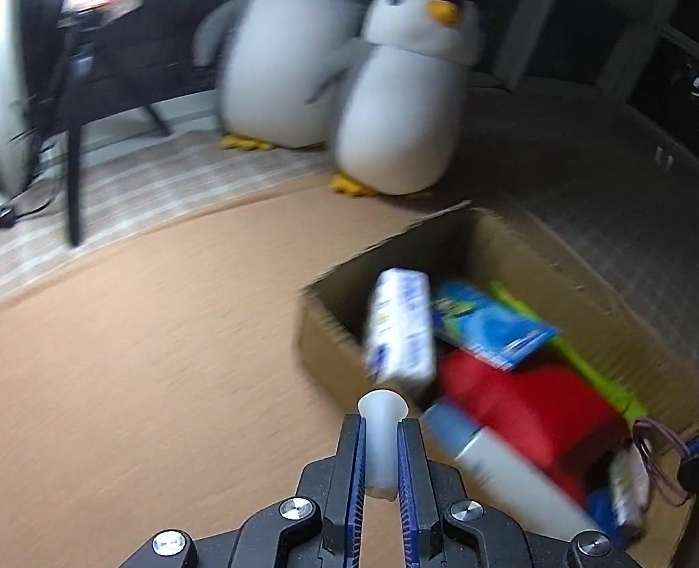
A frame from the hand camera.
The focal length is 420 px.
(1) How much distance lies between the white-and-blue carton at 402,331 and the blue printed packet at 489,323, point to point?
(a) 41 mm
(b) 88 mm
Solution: b
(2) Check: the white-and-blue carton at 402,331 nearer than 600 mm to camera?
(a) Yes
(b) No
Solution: a
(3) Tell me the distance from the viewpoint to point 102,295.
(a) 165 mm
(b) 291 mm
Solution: b
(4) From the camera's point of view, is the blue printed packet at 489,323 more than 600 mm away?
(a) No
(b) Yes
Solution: a
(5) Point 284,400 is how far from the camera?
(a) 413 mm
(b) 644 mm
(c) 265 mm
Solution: c
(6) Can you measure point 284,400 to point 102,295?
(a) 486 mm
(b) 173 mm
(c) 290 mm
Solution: b
